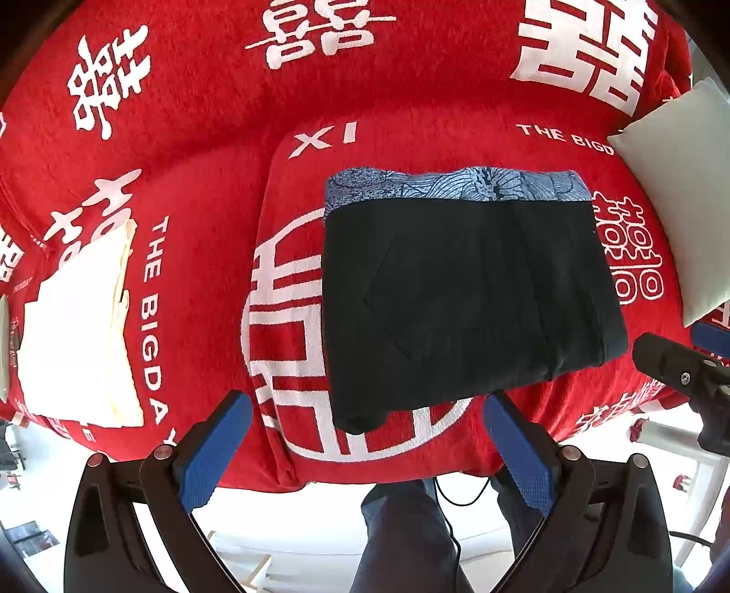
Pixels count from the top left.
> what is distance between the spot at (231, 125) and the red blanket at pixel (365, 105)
around 20.9 cm
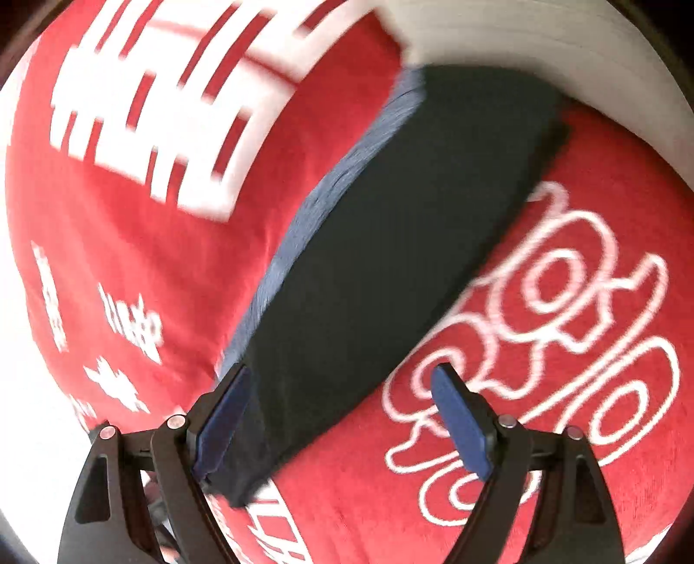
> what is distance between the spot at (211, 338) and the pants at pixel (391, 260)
around 40.0 cm
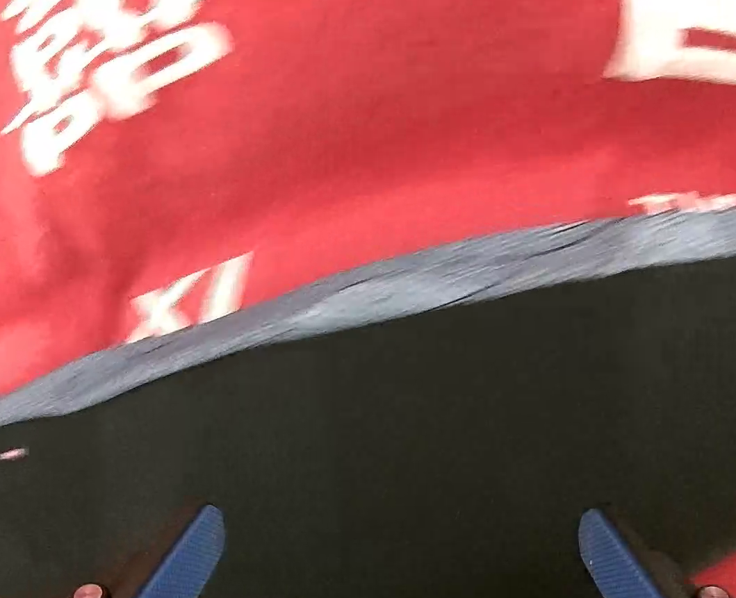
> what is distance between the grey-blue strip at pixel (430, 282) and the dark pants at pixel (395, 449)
around 8.4 cm
